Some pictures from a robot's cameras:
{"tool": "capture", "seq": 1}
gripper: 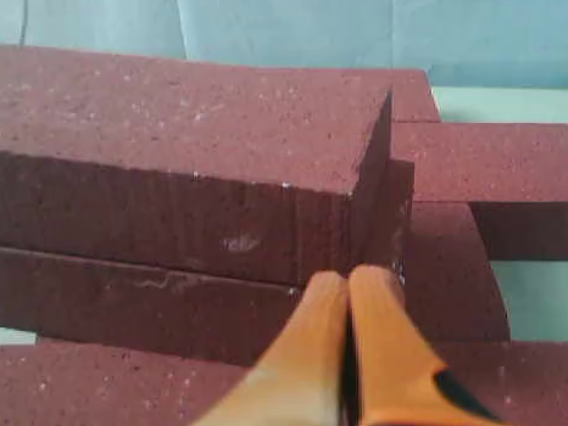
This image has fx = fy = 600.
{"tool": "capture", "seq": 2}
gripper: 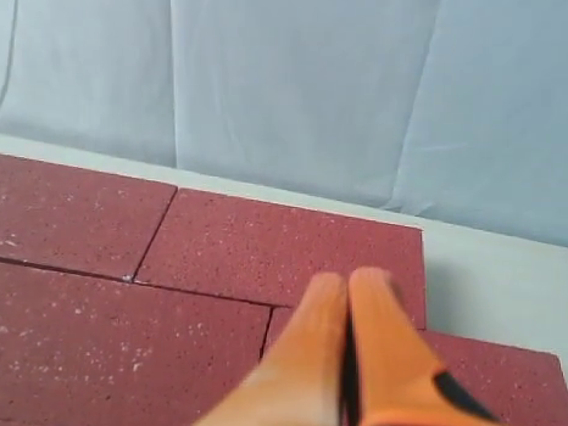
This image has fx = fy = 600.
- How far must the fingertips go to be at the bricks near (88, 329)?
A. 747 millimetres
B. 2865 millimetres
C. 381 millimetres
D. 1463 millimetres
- C
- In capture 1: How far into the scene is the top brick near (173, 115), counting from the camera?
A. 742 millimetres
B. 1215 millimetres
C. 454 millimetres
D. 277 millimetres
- D
